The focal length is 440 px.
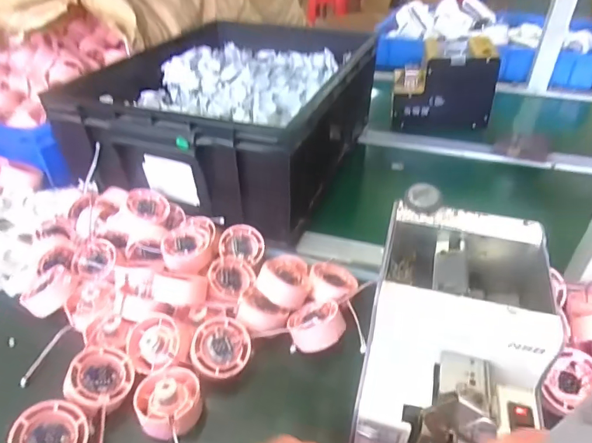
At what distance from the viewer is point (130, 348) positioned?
412 millimetres

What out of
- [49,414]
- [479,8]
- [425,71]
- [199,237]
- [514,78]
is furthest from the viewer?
[479,8]

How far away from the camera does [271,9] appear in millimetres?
1245

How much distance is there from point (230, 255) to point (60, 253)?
195 millimetres

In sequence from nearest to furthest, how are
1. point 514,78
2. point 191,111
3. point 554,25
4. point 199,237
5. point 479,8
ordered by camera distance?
point 199,237
point 191,111
point 554,25
point 514,78
point 479,8

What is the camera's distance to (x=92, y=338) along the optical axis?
16.55 inches

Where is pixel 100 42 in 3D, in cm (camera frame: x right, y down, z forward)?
(-43.6, -39.8, 97.3)

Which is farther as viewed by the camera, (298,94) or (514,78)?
(514,78)

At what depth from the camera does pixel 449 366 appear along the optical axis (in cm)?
30.3

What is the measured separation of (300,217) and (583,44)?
3.075 feet

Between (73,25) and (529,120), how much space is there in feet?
3.592

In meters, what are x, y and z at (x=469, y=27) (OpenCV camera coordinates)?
(0.473, -0.528, 1.190)

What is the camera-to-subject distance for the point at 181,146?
0.494m

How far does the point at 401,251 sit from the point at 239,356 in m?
0.180

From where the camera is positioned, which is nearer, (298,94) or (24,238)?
(24,238)

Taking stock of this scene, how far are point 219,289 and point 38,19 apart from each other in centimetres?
71.3

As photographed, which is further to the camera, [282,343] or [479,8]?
[479,8]

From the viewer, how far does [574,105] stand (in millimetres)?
1012

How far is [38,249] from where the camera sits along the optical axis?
511mm

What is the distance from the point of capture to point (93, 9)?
2.404 feet

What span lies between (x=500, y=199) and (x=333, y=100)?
2.405 feet

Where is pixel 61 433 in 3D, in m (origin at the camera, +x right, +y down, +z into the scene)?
(-0.185, 0.167, 0.344)

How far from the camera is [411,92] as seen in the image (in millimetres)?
828
